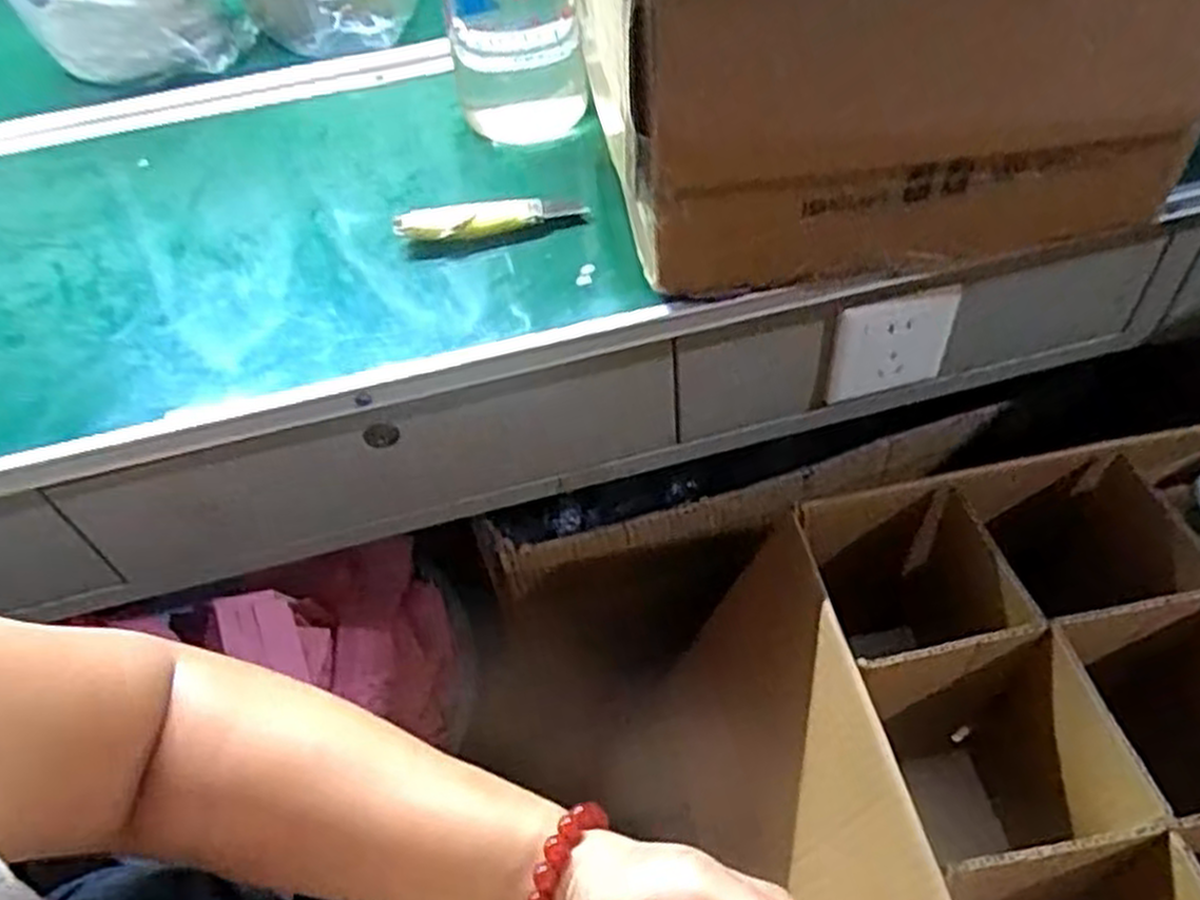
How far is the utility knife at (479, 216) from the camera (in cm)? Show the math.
Edge pixels: (393, 229), (589, 209)
True size parallel to the image plane ≈ 12.2 cm
Size in the image = √((589 − 393)² + (229 − 209)²) = 197 px
Focal length ≈ 870 px
Depth = focal length × true size ÷ size in the image = 870 × 12.2 ÷ 197 = 53.9 cm
